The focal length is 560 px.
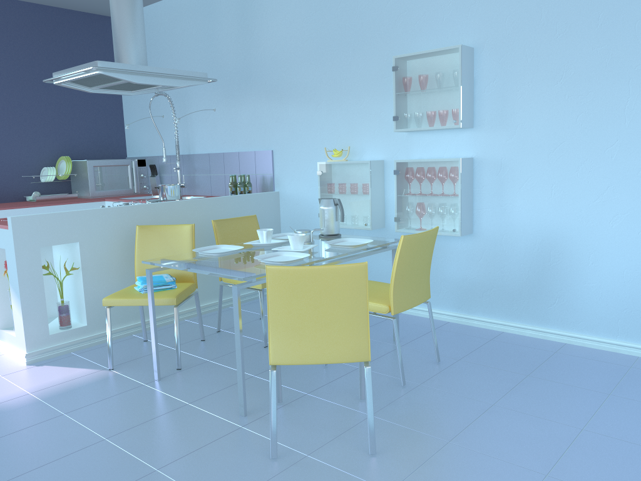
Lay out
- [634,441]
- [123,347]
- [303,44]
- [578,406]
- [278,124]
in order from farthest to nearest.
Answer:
[278,124] → [303,44] → [123,347] → [578,406] → [634,441]

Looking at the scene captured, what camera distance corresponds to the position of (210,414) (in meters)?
2.33

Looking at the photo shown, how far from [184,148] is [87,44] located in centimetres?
146

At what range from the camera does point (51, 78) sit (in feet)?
11.5

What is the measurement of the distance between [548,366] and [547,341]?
1.28ft

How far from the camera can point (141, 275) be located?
319cm

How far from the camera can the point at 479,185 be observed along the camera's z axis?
10.7 ft

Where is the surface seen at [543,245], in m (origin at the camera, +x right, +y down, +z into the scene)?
(1.23, 0.03, 3.07)

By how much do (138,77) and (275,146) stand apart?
1.23 m

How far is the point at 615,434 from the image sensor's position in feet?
6.75

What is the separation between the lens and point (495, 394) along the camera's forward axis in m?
2.43

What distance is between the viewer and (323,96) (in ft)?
12.9

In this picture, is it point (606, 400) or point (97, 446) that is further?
point (606, 400)

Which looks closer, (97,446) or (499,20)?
(97,446)

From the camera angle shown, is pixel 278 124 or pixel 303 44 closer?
pixel 303 44

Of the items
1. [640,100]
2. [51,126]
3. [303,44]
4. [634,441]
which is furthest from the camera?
[51,126]

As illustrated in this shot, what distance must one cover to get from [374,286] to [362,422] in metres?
0.83

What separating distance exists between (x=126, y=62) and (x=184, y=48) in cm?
142

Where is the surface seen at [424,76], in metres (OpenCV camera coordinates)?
(0.61, -0.95, 3.22)

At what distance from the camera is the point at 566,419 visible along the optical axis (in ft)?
7.17

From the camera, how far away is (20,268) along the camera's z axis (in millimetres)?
2940

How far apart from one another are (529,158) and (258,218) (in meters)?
2.01

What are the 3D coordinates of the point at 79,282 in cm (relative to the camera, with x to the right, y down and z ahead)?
(-141, 25, 323)
